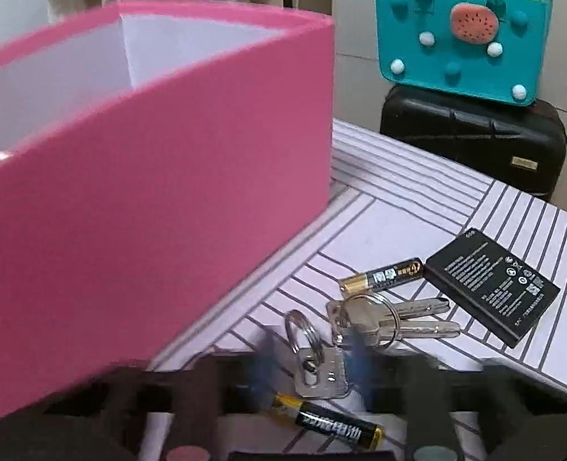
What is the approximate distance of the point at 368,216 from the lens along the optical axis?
0.243 m

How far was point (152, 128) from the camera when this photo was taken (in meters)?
0.125

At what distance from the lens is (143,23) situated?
0.273 metres

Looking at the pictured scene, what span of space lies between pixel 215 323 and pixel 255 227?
0.160 feet

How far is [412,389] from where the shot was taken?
0.077 m

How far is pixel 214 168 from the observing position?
0.513 feet

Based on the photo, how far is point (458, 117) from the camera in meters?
0.668

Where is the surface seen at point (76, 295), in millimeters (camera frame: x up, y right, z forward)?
(-21, -69, 126)

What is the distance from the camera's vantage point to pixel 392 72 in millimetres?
733

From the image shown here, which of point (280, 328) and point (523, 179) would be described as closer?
point (280, 328)

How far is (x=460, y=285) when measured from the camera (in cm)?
19.0

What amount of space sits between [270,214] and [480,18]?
0.585 metres

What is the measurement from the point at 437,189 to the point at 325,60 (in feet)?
0.410

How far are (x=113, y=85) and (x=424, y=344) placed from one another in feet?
0.975

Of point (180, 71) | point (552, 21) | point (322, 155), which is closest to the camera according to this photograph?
point (180, 71)

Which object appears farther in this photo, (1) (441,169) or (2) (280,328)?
(1) (441,169)

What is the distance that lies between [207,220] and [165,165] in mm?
36

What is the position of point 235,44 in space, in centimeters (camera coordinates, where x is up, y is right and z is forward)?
(10.7, -2.8, 22.5)

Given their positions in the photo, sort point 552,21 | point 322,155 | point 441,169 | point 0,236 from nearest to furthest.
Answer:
point 0,236, point 322,155, point 441,169, point 552,21

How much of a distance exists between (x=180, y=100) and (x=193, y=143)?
18 mm

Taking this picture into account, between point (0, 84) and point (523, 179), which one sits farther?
point (523, 179)

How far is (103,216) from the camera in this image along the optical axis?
4.88 inches

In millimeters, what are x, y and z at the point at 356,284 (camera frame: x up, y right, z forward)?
(-26, 35, 196)
